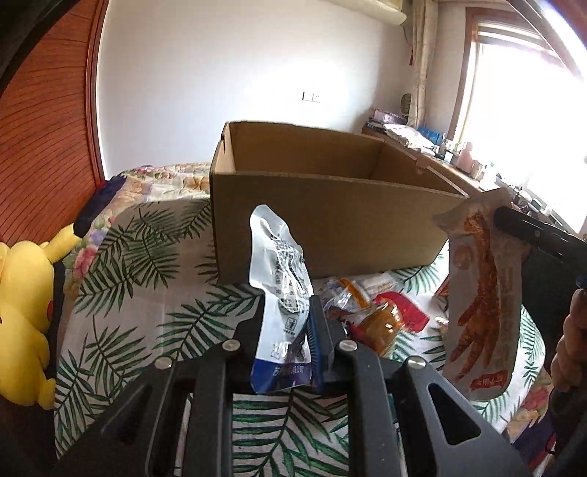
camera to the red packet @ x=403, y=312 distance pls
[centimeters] 19.4
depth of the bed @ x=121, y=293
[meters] 0.188
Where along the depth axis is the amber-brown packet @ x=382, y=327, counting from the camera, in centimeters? 17.3
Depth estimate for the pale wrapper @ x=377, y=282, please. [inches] 9.5
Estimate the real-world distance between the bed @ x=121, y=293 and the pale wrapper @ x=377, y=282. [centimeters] 28.6
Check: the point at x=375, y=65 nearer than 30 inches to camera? no
